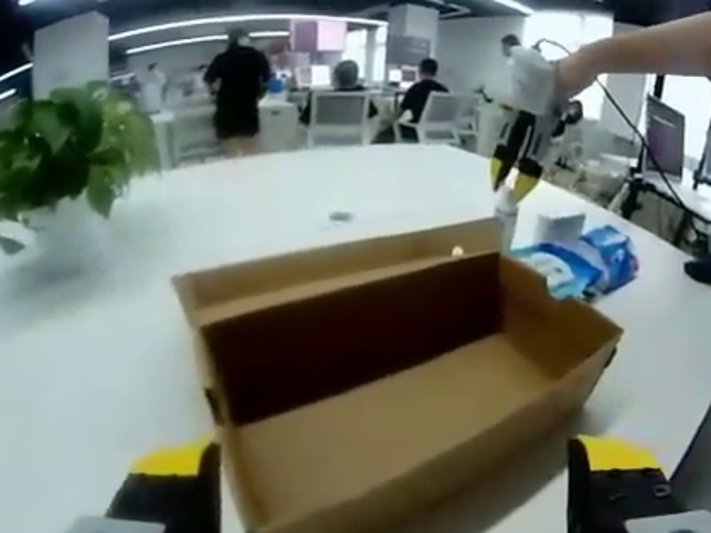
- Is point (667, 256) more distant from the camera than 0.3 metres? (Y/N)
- Y
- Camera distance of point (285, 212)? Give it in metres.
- 0.652 metres
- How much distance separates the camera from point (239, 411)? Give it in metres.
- 0.263 metres
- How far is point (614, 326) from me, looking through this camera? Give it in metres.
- 0.232 metres
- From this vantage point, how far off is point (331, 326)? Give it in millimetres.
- 283 millimetres
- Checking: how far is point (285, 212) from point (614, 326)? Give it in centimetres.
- 55.8 centimetres
